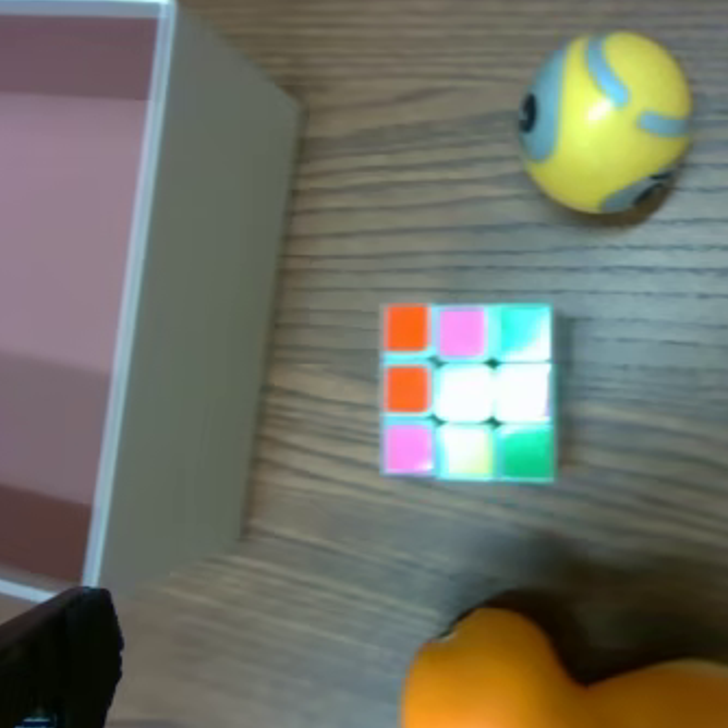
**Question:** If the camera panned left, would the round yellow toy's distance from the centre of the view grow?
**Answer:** yes

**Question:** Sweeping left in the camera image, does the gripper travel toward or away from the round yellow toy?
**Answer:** away from

